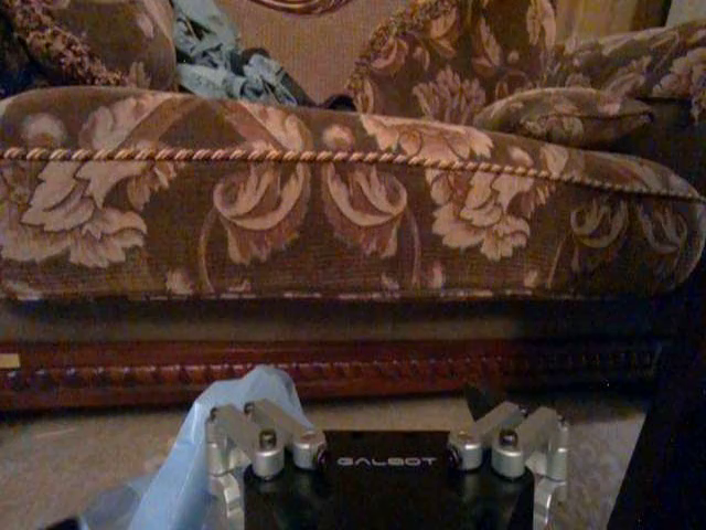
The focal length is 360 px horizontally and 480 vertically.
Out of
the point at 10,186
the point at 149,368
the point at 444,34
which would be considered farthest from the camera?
the point at 444,34

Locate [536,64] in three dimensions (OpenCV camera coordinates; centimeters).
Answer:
(64.5, -55.4, 127.2)

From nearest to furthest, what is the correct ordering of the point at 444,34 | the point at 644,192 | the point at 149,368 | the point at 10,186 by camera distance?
the point at 10,186 < the point at 149,368 < the point at 644,192 < the point at 444,34

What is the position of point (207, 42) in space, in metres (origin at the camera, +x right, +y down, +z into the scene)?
(-0.443, -0.512, 1.063)

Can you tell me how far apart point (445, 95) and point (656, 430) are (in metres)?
0.95

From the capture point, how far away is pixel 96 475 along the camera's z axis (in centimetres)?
60.4

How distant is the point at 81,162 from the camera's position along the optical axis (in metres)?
0.46

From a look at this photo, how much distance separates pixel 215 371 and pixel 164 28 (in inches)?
20.89

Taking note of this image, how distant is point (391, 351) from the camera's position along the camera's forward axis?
72.2 cm

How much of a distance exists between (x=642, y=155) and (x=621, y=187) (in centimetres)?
27.2

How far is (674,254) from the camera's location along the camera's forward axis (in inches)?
28.34

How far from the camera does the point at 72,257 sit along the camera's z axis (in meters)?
0.47

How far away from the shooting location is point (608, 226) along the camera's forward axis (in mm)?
669

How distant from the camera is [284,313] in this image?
654 millimetres

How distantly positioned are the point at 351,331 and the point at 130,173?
0.41m

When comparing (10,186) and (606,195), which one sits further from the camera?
(606,195)

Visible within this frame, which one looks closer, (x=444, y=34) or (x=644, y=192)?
(x=644, y=192)

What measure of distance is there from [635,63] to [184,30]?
1.28 m

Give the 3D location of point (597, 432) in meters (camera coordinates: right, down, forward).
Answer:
(0.580, 0.290, 0.854)

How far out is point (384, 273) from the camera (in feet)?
1.87

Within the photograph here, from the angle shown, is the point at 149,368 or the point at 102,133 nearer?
the point at 102,133

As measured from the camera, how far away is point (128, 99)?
1.634 ft

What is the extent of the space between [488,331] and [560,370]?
0.726 ft
